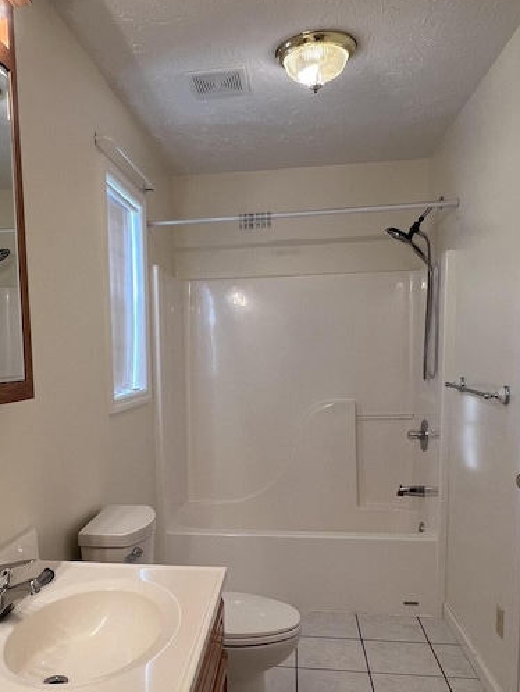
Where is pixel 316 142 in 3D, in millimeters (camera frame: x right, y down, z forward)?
(269, -1019, 3324)

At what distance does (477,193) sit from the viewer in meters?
2.74

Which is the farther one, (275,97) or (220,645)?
(275,97)

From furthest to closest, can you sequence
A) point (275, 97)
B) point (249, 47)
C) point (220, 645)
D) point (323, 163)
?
point (323, 163), point (275, 97), point (249, 47), point (220, 645)

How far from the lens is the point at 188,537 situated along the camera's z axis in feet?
10.1

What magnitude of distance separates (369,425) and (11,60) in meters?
2.77

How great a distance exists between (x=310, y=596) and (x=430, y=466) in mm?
974

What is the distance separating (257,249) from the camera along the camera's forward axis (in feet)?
12.5

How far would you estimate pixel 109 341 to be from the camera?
229 centimetres

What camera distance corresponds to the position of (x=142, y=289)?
298 cm

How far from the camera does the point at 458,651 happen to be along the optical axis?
8.67ft

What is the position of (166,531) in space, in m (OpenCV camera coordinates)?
(-0.50, 1.00, 3.04)

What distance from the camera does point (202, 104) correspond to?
2750mm

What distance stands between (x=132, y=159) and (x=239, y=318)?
125 centimetres

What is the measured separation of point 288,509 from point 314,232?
5.48 ft

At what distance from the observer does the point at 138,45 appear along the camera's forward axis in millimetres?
2220

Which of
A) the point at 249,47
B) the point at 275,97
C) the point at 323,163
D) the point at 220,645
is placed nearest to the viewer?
the point at 220,645

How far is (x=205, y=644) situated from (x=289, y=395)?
103 inches

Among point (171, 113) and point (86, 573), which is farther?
point (171, 113)

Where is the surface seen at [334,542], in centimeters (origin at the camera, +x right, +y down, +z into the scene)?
(38, 103, 304)

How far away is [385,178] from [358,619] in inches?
97.5

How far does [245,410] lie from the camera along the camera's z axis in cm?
371
